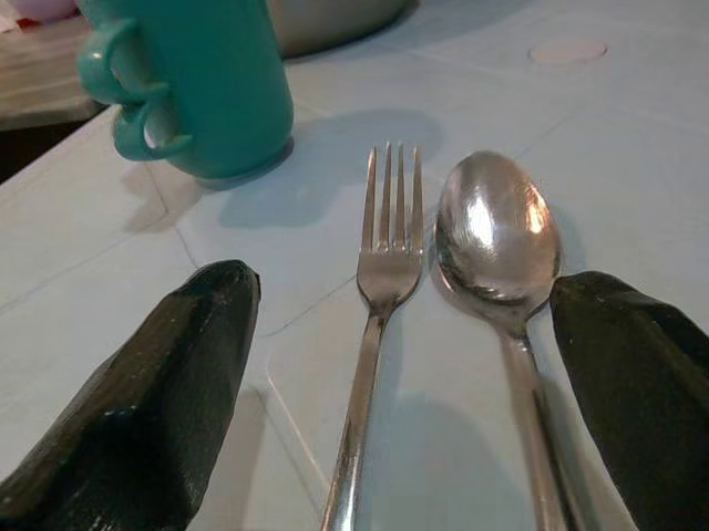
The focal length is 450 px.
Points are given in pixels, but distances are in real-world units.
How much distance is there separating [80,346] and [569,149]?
0.22m

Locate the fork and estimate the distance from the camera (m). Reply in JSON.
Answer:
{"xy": [381, 267], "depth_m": 0.164}

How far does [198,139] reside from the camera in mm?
213

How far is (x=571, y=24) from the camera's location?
337mm

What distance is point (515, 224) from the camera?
5.49 inches

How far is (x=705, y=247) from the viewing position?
0.495ft

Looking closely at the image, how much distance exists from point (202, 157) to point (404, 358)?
5.80 inches

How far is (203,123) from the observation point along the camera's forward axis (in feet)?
0.68

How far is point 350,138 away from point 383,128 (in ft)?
0.07

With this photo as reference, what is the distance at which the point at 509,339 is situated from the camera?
0.14 meters

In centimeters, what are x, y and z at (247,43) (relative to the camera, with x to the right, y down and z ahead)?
(-4.7, -9.7, 20.2)

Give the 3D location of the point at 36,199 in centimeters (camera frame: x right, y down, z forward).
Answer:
(-19.3, -3.7, 27.4)

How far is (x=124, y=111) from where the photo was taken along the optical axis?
185 millimetres

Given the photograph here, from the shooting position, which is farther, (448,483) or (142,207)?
(142,207)

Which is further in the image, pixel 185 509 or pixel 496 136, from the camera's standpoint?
pixel 496 136

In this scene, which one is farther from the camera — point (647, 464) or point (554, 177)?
point (554, 177)

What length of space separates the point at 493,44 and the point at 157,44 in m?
0.25

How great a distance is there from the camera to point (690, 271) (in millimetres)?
144
